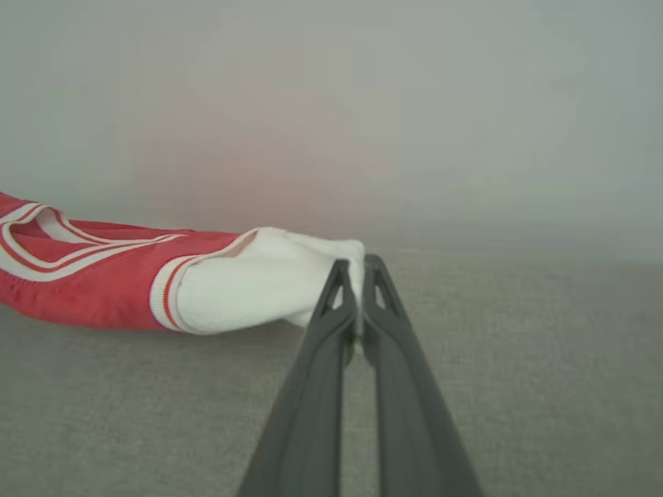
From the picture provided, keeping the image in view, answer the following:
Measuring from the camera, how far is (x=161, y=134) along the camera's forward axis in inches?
16.08

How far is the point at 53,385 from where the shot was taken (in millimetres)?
205

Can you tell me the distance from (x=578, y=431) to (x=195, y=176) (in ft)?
1.50

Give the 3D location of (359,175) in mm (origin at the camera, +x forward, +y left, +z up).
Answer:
(405, -34, 88)

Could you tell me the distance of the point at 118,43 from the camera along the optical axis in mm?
339

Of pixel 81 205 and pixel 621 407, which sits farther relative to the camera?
pixel 81 205

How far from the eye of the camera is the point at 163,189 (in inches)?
18.58

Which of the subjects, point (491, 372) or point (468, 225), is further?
point (468, 225)

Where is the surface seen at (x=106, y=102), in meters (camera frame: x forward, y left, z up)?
(0.389, 0.256, 0.167)

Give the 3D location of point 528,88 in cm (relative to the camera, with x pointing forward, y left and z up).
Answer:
(30.4, -18.8, 15.3)

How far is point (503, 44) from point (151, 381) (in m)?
0.37

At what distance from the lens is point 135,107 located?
0.39 m

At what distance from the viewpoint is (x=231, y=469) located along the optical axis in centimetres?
16.2

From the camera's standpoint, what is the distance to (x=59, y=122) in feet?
1.37

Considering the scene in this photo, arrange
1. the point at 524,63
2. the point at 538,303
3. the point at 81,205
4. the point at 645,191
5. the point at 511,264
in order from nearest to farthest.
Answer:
the point at 538,303 < the point at 511,264 < the point at 524,63 < the point at 645,191 < the point at 81,205

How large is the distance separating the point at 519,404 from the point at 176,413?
0.18 m

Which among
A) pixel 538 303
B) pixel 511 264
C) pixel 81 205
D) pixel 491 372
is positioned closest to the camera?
pixel 491 372

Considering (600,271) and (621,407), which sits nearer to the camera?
(621,407)

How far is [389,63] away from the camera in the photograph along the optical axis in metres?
0.31

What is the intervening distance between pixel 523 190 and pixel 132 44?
0.45 m

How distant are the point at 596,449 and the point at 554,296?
0.10 metres

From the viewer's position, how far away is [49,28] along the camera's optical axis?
0.34 meters

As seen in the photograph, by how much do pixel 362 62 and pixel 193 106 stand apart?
191mm
